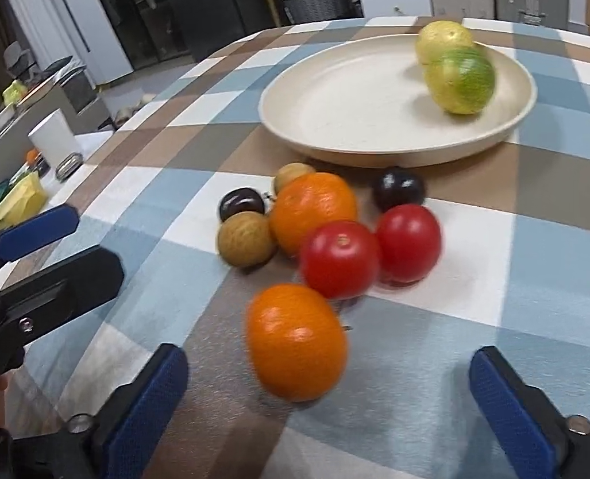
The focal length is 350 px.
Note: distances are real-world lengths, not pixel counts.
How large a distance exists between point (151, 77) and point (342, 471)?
9.932 feet

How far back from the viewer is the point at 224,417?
0.442 ft

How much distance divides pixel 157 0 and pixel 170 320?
276.2 centimetres

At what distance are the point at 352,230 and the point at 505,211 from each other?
0.09 meters

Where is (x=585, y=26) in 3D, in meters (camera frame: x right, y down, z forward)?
(1.669, -1.321, 1.259)

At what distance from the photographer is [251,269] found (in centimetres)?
18.5

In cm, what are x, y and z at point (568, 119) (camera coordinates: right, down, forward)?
(20.1, -9.4, 19.4)

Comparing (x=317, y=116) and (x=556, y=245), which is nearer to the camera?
(x=556, y=245)

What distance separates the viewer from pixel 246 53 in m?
0.47

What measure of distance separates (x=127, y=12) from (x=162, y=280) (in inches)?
119.13

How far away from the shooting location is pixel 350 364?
0.445 ft

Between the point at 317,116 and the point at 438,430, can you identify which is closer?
the point at 438,430

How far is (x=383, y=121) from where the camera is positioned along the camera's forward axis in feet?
0.79

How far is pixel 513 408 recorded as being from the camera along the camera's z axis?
7.0 cm

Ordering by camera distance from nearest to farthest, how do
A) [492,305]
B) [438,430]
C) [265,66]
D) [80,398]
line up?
[438,430] < [492,305] < [80,398] < [265,66]

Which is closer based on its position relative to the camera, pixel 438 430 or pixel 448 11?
pixel 438 430

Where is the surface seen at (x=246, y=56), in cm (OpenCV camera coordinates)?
(-7.4, -26.4, 45.9)

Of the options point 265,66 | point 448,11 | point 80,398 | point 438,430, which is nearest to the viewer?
point 438,430

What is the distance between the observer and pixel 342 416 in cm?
12.2

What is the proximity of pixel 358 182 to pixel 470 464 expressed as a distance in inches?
6.33

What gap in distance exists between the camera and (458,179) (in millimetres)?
186

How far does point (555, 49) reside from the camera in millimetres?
279

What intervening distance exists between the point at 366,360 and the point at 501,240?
0.09 metres
